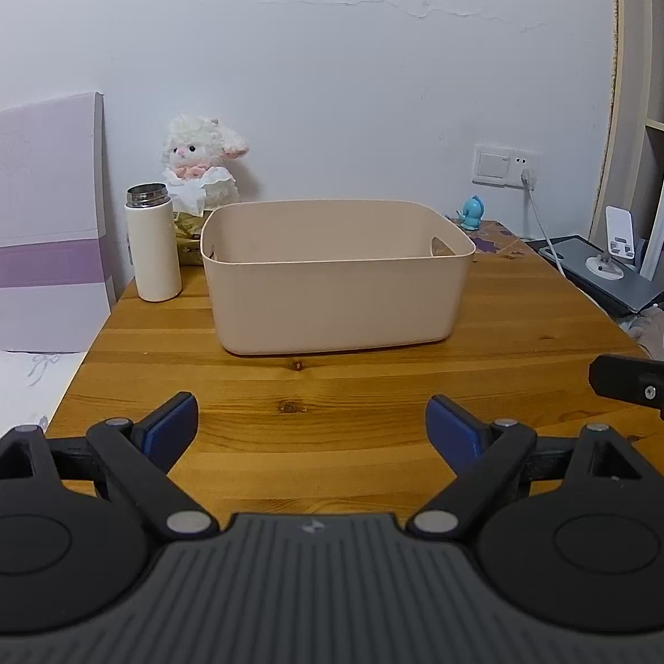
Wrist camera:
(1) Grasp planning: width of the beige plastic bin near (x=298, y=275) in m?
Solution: 0.261
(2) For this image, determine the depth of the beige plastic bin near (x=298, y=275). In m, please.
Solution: 0.388
